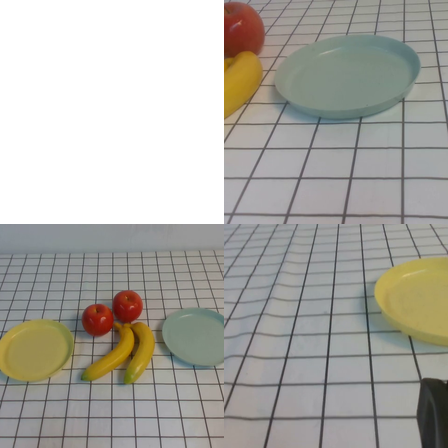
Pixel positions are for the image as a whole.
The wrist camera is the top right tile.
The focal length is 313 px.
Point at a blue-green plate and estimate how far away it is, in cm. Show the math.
Location: (348, 72)
Edge pixels: (275, 84), (420, 69)
Apparent size = √((420 − 275)² + (84 − 69)²) = 146 px
Real size ≈ 18.2 cm
Distance = focal length × real size / apparent size = 313 × 18.2 / 146 = 39.0 cm
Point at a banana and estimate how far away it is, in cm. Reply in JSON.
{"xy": [236, 83], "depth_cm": 36.7}
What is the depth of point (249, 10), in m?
0.438
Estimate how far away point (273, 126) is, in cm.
35.3
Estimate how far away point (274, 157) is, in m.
0.316
